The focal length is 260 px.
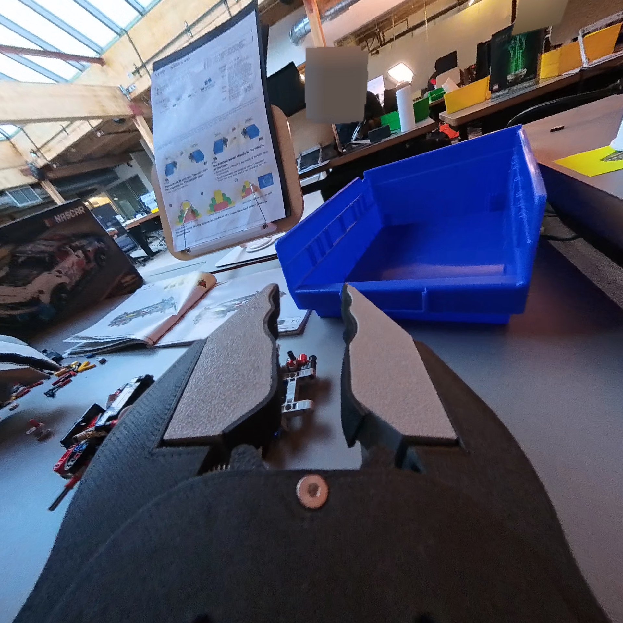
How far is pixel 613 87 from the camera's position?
35.6 centimetres

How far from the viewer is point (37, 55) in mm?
4463

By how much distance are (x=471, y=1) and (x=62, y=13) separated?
6.82 metres

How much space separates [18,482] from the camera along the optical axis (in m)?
0.26

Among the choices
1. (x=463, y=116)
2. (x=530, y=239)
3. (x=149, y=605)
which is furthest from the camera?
(x=463, y=116)

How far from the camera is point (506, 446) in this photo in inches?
2.43

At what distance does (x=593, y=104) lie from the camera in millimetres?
403

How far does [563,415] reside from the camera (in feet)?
0.49

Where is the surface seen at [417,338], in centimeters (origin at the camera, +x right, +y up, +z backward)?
(9.6, -2.5, -23.7)

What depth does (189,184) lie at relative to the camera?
0.56 metres

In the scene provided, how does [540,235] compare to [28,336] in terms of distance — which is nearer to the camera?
[540,235]

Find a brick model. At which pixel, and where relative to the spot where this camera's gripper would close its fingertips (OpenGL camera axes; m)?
[293,389], offset (-0.014, -0.077, -0.059)

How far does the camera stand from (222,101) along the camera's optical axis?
0.53 metres

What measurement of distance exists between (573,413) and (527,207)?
0.14m

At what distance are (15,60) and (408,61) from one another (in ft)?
22.80

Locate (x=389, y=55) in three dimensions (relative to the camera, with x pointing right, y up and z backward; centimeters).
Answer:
(145.6, 477.8, -487.5)

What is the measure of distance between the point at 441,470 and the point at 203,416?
2.26 inches

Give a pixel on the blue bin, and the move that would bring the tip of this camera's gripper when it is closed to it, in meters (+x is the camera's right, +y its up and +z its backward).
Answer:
(438, 236), offset (0.185, 0.096, -0.227)

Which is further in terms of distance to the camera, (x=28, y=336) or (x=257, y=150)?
(x=28, y=336)
